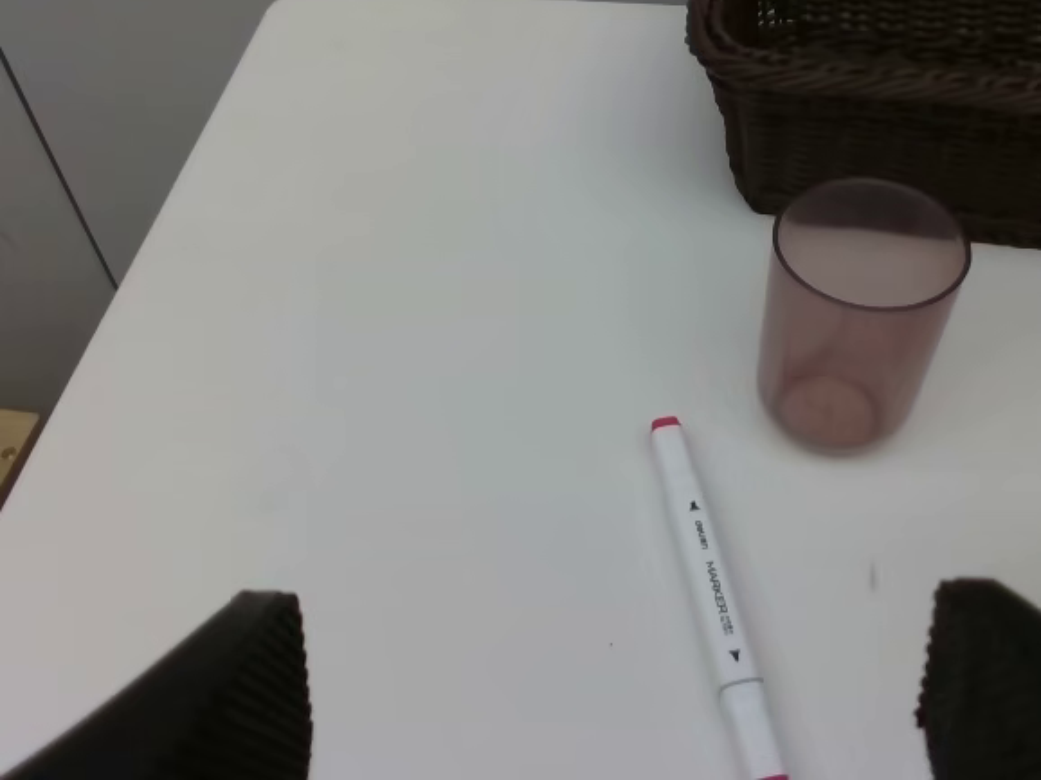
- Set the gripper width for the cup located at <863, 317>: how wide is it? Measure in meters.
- My estimate is 0.058 meters.
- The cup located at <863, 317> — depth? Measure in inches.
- The cup located at <863, 317> sits about 13.5 inches away.
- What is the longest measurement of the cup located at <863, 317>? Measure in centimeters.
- 9.9 centimeters end to end.
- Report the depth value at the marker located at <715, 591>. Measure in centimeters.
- Roughly 35.9 centimeters.
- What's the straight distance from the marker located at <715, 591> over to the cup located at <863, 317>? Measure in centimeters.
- Somewhere around 10.1 centimeters.
